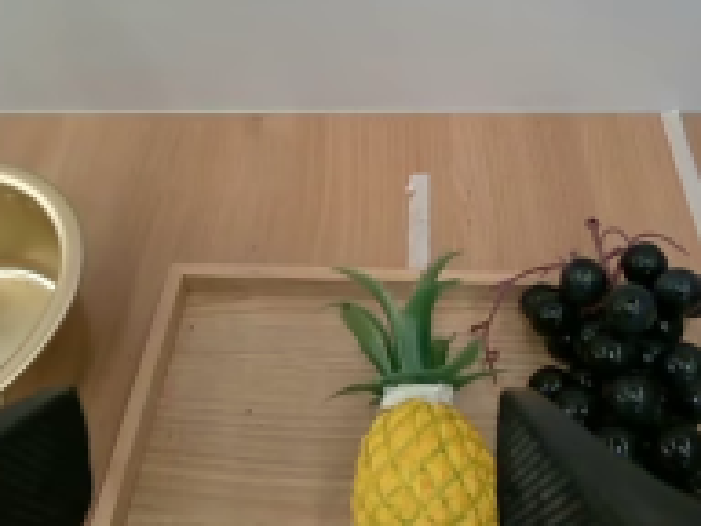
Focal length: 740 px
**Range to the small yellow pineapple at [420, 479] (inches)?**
10.6

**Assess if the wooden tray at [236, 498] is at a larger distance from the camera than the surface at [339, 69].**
nope

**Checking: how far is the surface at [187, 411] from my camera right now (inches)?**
14.0

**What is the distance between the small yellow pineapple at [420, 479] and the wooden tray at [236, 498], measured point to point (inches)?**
3.9

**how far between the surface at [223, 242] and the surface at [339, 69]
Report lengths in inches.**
5.3

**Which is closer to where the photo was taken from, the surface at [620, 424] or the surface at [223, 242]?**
surface at [620, 424]

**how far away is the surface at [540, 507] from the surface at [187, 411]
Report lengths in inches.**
11.2

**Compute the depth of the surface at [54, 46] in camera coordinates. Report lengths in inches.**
18.4

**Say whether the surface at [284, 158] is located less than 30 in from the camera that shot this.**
yep

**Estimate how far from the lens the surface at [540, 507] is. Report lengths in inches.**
3.7

